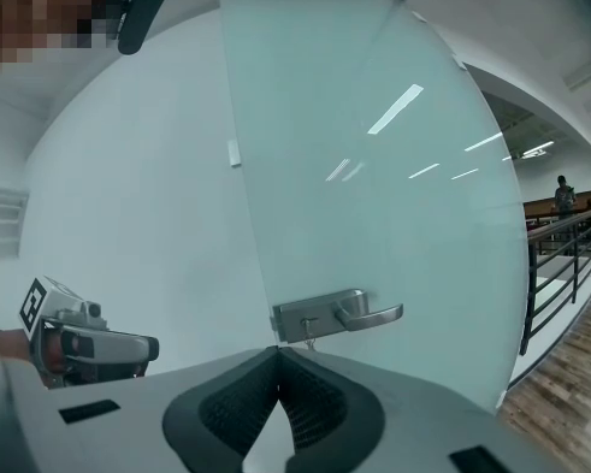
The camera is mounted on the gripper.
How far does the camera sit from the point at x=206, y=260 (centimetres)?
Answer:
33.2 cm
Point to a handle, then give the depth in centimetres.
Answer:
x=342, y=314, 29.4 cm
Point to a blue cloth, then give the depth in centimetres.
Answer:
I don't see any blue cloth in this image.
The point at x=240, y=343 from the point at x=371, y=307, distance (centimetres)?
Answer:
27.9 cm
